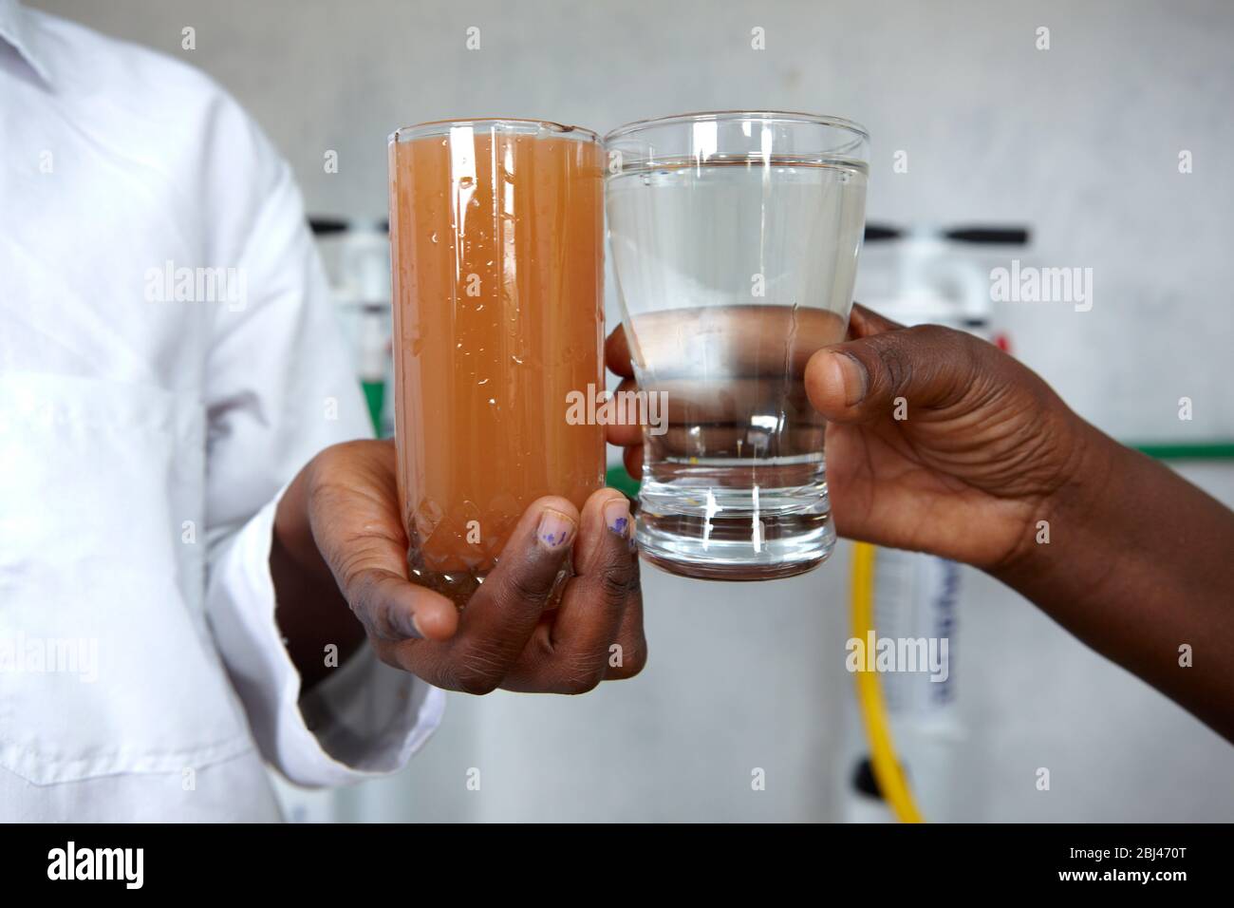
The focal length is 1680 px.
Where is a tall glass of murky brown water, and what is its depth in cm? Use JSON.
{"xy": [493, 331], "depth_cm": 46.0}
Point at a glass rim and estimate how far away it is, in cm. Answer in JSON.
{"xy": [740, 115], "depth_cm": 46.1}
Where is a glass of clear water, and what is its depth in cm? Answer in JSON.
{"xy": [735, 327], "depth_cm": 47.2}
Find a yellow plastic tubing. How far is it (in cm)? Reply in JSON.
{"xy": [875, 695], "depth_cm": 82.2}
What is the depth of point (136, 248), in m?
0.563
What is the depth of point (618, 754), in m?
0.936
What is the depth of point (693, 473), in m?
0.484
